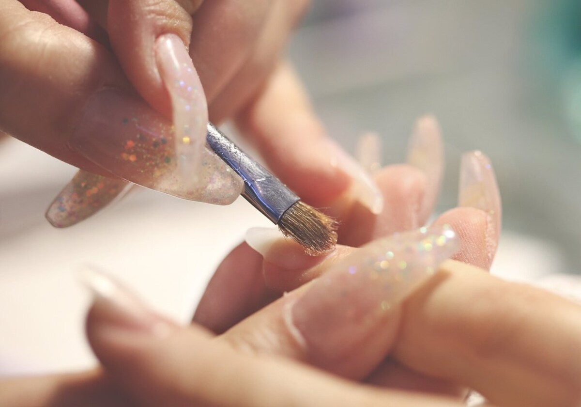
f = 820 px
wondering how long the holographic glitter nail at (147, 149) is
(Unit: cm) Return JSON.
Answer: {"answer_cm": 2.9}
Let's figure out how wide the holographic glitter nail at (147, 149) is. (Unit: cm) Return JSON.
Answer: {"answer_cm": 1.2}
